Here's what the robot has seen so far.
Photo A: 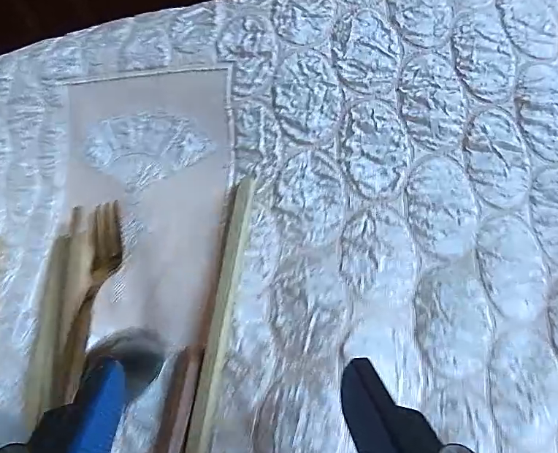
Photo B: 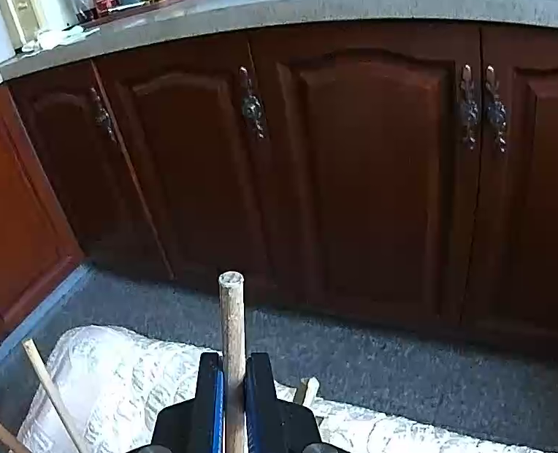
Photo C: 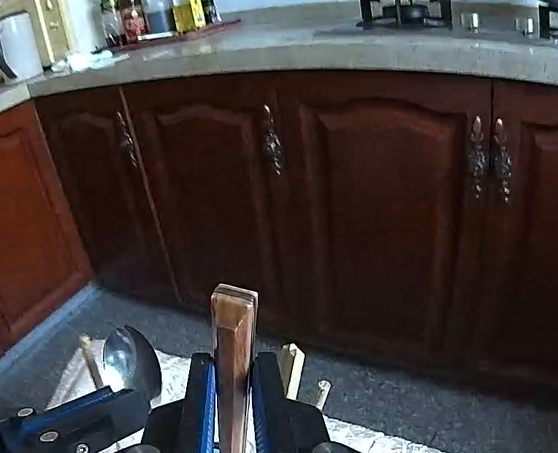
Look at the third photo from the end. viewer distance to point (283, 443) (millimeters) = 133
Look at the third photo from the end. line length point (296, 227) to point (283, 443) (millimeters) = 79
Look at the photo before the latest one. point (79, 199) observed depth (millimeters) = 1230
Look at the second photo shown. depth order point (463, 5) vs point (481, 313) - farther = point (481, 313)
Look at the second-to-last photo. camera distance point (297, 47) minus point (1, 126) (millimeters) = -344
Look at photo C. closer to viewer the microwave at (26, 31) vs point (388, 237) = point (388, 237)
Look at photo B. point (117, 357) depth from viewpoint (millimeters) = 396
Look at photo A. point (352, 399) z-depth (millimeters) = 104
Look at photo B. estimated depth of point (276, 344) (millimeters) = 1091
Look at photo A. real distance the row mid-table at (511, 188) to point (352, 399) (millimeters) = 107
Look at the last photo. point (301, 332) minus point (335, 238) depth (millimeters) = 190
